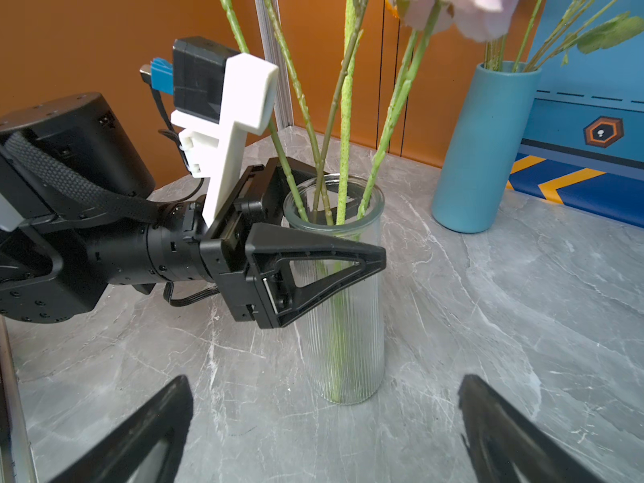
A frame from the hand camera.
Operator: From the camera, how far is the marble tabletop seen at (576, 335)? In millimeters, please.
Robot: 307 mm
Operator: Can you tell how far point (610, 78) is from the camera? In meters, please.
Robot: 0.384 m
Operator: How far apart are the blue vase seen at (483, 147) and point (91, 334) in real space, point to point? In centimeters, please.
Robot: 56.4 cm
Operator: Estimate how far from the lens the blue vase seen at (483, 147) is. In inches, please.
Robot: 13.7 in
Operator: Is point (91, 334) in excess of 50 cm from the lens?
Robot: no
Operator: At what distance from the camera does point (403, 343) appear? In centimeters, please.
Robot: 31.8 cm
